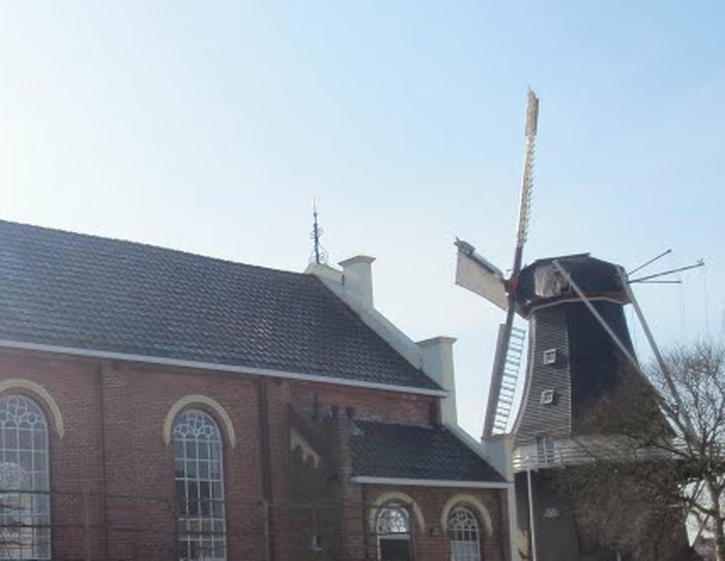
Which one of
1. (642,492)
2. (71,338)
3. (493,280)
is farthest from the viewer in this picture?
(493,280)

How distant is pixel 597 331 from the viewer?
5574 centimetres

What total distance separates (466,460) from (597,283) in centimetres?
2558

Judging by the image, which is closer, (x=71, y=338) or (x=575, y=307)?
(x=71, y=338)

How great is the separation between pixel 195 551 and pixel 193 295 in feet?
22.8

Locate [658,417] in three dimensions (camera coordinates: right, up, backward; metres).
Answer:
(10.48, -5.05, -43.38)

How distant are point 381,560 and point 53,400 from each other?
9603 millimetres

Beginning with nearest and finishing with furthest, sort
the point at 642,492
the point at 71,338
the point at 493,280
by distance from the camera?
the point at 71,338 < the point at 642,492 < the point at 493,280

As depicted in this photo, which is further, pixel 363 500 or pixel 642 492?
pixel 642 492

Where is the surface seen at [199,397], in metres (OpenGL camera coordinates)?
(-3.80, -2.72, -26.77)

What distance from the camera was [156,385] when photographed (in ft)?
85.0

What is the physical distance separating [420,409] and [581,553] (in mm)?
21995

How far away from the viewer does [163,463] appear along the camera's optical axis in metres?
25.5

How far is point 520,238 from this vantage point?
55.9 meters

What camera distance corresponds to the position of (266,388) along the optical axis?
2832 centimetres

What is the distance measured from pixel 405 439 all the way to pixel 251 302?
5.51 m

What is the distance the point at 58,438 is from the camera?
77.5 ft

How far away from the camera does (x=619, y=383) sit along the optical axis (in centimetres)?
5369

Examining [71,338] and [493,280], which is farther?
[493,280]

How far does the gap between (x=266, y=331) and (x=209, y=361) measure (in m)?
3.69

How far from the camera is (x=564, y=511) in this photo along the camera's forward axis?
173ft

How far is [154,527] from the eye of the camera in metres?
24.8

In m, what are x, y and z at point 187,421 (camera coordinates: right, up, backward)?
(-4.07, -3.26, -26.64)
